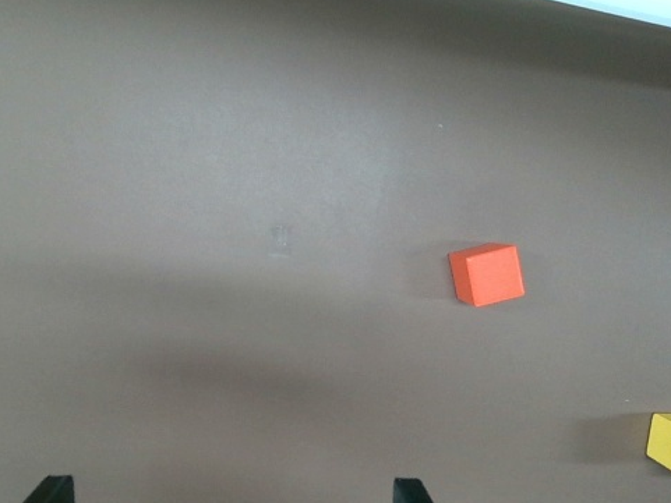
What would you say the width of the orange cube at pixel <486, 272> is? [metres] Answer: Approximately 0.061 metres.
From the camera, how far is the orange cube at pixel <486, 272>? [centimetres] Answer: Roughly 51.0 centimetres from the viewpoint.
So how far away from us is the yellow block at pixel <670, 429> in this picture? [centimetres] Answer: Depth: 56.1 centimetres.
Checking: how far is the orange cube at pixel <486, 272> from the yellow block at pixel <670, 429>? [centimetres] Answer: Approximately 27.5 centimetres.
